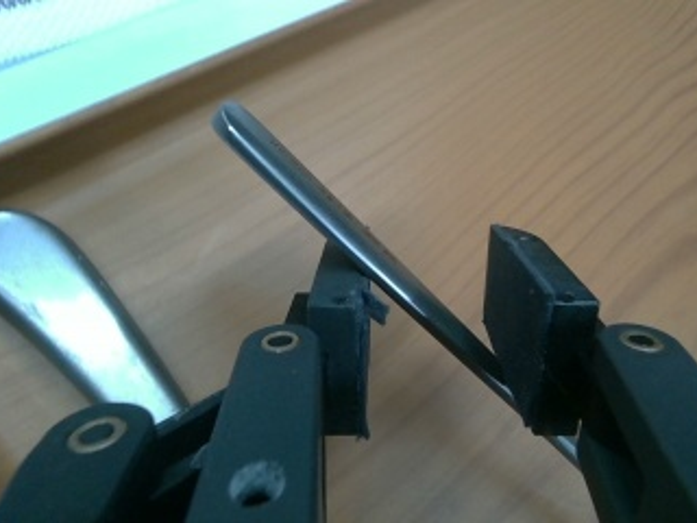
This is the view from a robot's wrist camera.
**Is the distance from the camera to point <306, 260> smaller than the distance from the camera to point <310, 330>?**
no

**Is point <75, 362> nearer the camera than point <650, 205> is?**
yes

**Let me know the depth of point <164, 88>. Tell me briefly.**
Roughly 11.5 centimeters.

